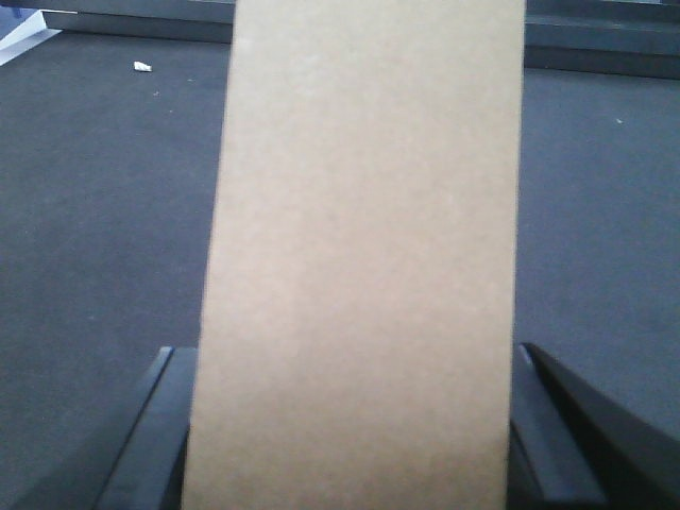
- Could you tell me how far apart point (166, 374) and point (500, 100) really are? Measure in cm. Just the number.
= 7.5
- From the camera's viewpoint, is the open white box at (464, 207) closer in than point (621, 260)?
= Not in frame
